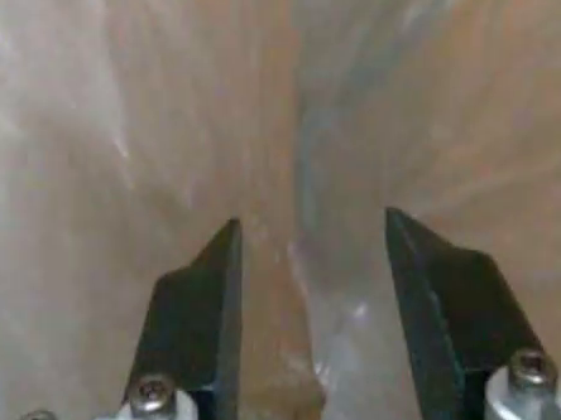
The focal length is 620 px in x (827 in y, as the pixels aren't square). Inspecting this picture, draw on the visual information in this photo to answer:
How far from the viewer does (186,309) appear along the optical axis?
10.3 cm

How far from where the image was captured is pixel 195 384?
0.088 meters

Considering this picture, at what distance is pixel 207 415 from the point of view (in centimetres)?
8.8

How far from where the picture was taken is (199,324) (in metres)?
0.099

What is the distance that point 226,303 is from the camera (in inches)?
4.22
